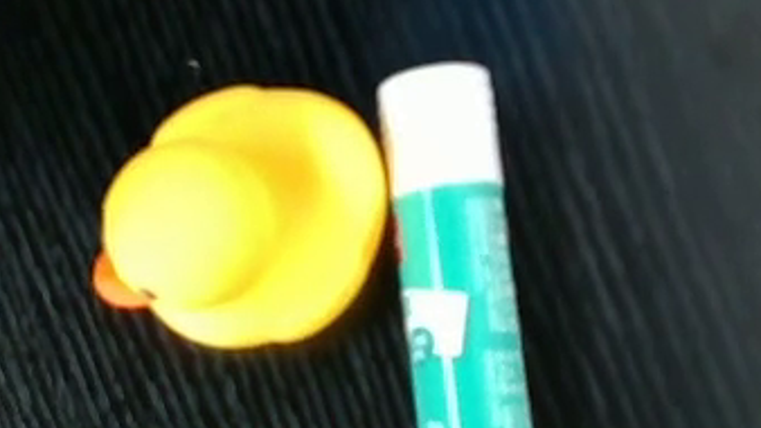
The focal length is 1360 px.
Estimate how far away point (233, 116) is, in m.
0.254
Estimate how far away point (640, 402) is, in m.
0.262
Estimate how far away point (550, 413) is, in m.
0.264
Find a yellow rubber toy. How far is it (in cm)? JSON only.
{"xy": [244, 221], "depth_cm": 23.3}
